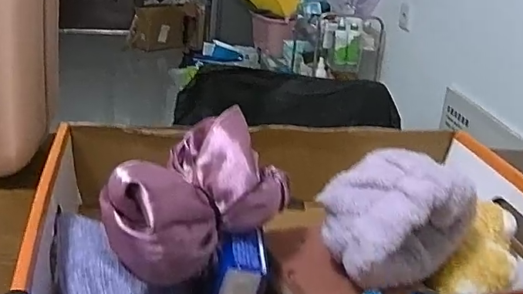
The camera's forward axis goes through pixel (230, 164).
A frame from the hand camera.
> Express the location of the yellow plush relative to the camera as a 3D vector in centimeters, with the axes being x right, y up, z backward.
[15.1, -6.5, -31.0]
